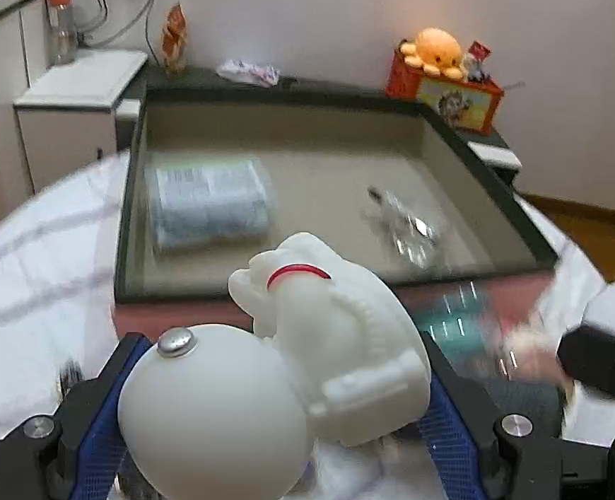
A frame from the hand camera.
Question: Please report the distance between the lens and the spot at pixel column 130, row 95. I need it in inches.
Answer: 42.7 in

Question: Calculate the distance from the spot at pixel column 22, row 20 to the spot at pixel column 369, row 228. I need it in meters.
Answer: 1.137 m

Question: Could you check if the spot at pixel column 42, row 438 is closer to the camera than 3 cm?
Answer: no

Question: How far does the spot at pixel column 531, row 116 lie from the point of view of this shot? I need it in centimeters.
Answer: 151.0 cm

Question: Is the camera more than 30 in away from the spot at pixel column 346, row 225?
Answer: no

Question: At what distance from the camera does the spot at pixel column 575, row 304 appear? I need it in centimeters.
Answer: 32.1 cm

